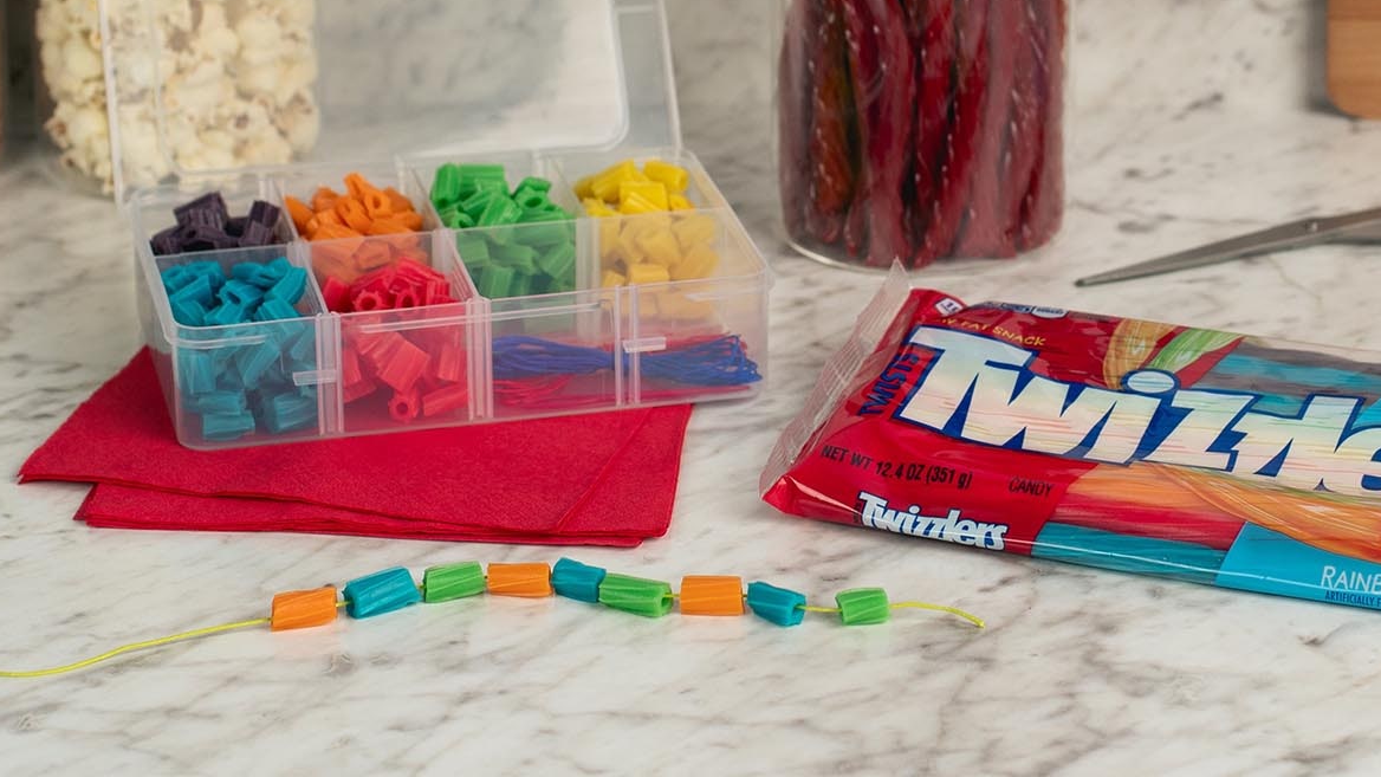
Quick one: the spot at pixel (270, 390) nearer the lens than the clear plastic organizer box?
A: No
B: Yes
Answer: B
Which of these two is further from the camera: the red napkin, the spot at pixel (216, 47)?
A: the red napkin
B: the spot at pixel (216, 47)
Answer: B
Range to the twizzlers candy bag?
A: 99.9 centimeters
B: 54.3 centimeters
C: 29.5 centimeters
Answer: A
